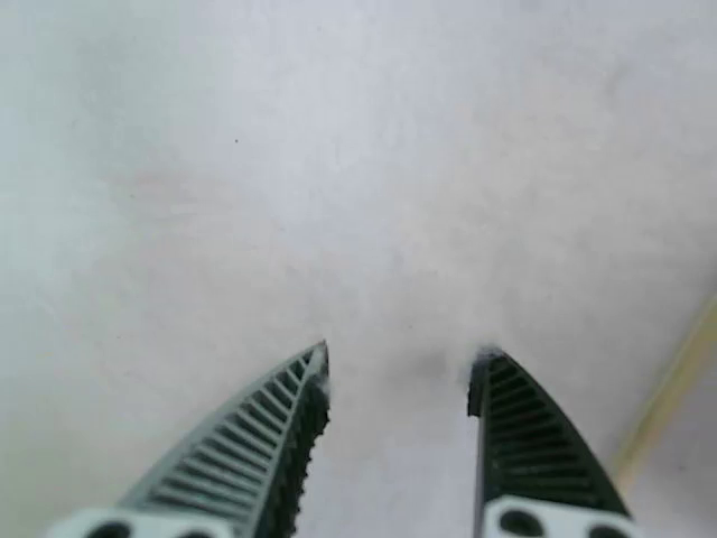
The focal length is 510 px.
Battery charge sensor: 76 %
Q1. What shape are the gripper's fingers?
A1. They are ribbed wedges that taper to narrow tips.

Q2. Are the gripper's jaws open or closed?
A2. Open

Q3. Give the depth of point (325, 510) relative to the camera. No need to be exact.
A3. 13 centimetres

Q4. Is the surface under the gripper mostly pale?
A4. Yes, it is

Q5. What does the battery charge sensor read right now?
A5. The battery charge sensor reads 76 %.

